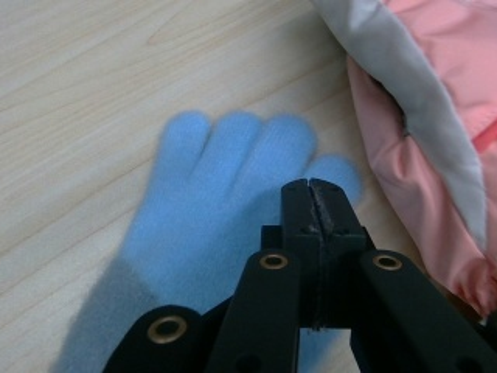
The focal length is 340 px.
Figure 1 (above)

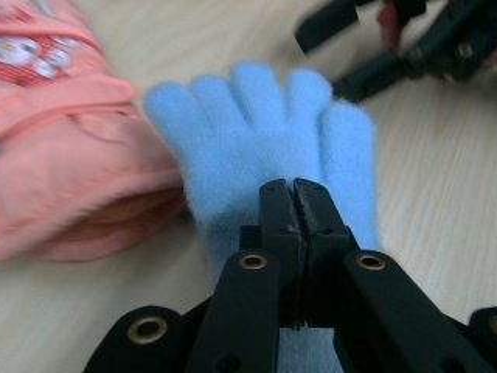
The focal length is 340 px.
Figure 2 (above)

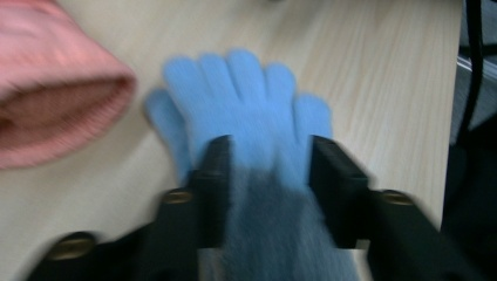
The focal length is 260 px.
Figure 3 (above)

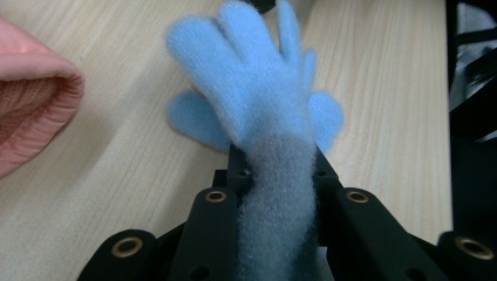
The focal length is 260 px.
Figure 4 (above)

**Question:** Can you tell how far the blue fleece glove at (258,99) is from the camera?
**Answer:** Approximately 0.090 meters.

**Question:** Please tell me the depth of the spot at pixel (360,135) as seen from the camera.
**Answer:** 0.138 meters.

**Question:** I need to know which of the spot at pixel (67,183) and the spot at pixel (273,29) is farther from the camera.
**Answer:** The spot at pixel (273,29) is deeper.

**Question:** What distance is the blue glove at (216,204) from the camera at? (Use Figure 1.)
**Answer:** Roughly 0.122 meters.

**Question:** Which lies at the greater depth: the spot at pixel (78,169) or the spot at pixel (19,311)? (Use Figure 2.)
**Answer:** The spot at pixel (19,311) is the more distant one.

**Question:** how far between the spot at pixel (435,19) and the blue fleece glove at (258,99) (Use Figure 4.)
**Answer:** Roughly 0.190 meters.

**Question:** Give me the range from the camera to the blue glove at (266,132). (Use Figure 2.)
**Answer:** I'd estimate 0.138 meters.

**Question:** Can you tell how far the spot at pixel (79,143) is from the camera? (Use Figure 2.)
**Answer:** I'd say 0.134 meters.

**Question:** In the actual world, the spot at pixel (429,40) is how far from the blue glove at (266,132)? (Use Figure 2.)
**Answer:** About 0.106 meters.

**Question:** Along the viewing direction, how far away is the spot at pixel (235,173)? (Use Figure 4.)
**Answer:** Roughly 0.081 meters from the viewpoint.

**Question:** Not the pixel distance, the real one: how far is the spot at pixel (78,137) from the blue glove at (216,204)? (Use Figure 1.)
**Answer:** Approximately 0.062 meters.

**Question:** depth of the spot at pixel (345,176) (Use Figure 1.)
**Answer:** Somewhere near 0.123 meters.

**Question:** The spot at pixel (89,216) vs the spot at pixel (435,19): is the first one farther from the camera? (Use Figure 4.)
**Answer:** no

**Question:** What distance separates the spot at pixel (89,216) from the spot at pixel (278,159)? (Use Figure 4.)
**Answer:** Straight line: 0.074 meters.

